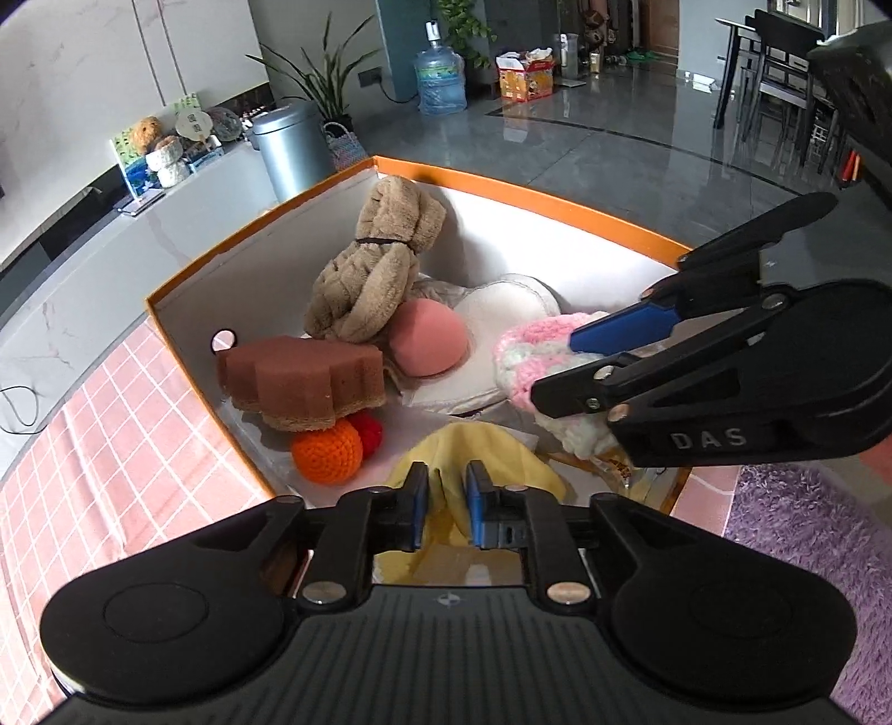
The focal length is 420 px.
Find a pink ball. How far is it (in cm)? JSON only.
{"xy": [425, 336], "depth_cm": 25.1}
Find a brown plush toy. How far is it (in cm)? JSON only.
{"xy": [144, 134], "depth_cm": 96.0}
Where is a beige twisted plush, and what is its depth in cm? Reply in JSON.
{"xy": [360, 288], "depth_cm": 24.1}
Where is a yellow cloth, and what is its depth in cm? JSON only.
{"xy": [447, 452], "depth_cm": 13.8}
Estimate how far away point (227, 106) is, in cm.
124.7
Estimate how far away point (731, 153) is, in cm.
156.9
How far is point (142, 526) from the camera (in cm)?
21.5
